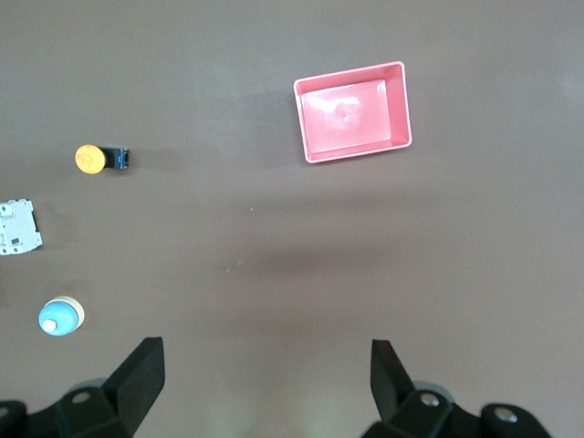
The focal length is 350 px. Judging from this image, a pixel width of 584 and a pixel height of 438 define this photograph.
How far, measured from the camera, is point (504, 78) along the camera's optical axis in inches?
20.42

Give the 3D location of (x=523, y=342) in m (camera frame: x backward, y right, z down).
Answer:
(-0.614, 0.402, 0.215)

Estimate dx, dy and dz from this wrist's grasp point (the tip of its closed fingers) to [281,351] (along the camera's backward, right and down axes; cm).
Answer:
(-45.7, -1.2, 17.2)

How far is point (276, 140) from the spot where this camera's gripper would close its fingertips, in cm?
41.8

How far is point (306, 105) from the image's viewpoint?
52.5 centimetres

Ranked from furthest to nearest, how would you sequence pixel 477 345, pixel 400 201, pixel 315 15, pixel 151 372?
1. pixel 477 345
2. pixel 400 201
3. pixel 315 15
4. pixel 151 372

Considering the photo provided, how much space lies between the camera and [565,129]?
1.752ft

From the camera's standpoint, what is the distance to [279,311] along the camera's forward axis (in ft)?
1.980

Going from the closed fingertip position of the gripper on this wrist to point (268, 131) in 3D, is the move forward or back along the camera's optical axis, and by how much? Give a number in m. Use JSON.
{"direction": "forward", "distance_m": 0.373}

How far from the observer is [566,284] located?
0.590 meters

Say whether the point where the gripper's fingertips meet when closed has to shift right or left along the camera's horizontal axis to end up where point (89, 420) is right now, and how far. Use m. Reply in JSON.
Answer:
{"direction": "left", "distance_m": 0.046}

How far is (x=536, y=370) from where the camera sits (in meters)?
0.626

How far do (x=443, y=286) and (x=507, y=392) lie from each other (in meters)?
0.251

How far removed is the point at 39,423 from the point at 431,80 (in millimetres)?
567

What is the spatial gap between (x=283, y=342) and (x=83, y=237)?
0.378 metres

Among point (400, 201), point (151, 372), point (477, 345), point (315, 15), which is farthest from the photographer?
point (477, 345)

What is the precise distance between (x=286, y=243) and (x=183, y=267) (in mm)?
175

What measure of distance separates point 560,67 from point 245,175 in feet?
1.619

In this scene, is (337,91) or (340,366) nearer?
(337,91)

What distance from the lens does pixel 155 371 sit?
0.468 feet

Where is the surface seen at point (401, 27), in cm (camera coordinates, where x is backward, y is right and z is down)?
(-50.3, 15.5, -27.7)

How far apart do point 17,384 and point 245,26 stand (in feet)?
2.405

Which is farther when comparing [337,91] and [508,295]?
[508,295]

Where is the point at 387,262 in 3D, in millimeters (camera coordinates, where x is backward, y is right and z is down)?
(-583, 154, 69)

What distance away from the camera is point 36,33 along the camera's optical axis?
505 millimetres

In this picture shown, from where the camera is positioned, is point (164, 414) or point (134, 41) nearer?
point (134, 41)

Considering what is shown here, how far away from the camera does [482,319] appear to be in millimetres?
605
